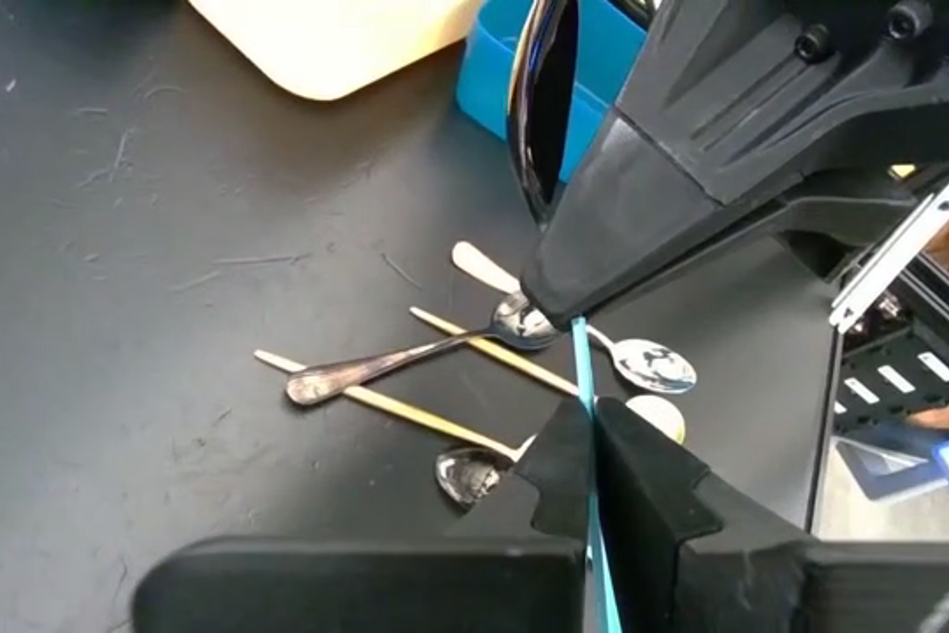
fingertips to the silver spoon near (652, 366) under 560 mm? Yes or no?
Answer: Yes.
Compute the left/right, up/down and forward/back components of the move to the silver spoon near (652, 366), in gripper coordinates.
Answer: 63 mm right, 92 mm down, 228 mm forward.
